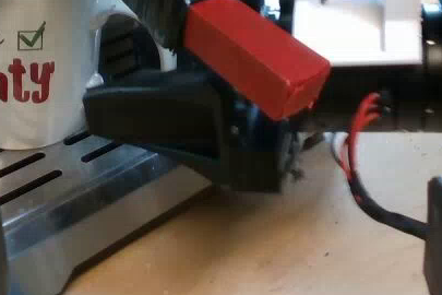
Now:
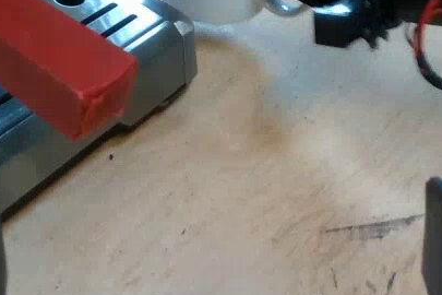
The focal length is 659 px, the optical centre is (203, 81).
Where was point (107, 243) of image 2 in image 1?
[256, 252]
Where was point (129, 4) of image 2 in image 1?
hidden
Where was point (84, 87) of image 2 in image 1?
[291, 77]
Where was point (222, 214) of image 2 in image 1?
[364, 245]
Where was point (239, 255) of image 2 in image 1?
[378, 284]
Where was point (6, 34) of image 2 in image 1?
[232, 34]
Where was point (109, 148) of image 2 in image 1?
hidden
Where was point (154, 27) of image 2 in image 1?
hidden
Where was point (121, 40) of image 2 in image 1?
hidden
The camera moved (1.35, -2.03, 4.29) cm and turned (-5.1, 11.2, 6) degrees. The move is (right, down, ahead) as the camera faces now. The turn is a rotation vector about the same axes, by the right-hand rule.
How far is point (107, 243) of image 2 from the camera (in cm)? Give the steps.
Match in image 1: (256, 252)
Lens distortion: small
Without the rotation = (256, 252) rotated by (5.1, -11.2, -6) degrees = (141, 191)
Disparity in y = 191 - 243 = -52 px
Pixels from centre = 191 - 81 = 110 px
Depth = (focal length * move down - pixels from centre * move ahead) / disparity = (659 * (-2.03) - 110 * 4.29) / (-52) = (-1337.77 - 471.9) / (-52) = -1809.67 / (-52) = 34.8 cm
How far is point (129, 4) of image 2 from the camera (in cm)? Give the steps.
Match in image 1: hidden, so can't triangulate
Depth ~ 41.3 cm
